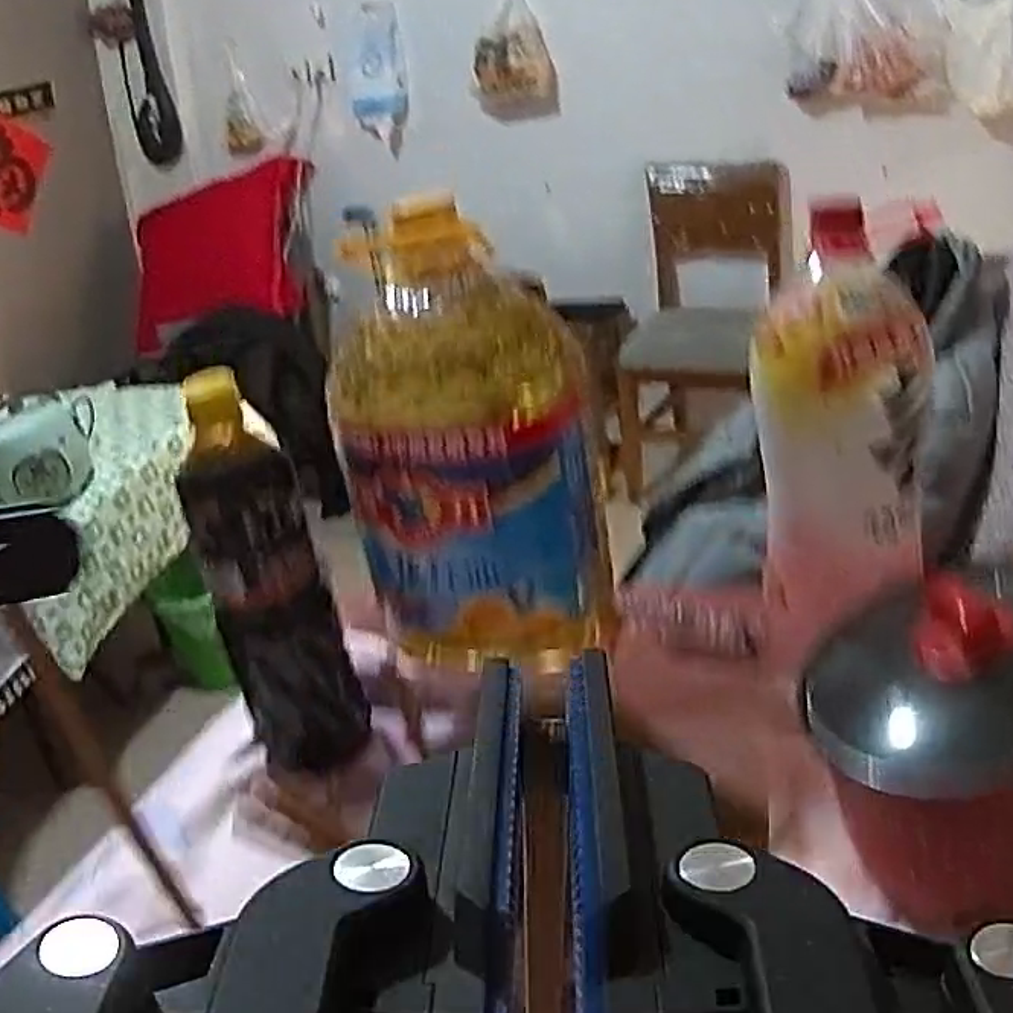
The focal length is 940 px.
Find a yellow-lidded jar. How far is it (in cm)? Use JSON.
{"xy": [465, 437], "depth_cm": 53.9}
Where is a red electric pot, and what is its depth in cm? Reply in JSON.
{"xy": [972, 712], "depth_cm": 35.8}
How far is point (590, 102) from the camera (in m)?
2.439
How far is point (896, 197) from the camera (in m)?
2.261
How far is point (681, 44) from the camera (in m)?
2.288
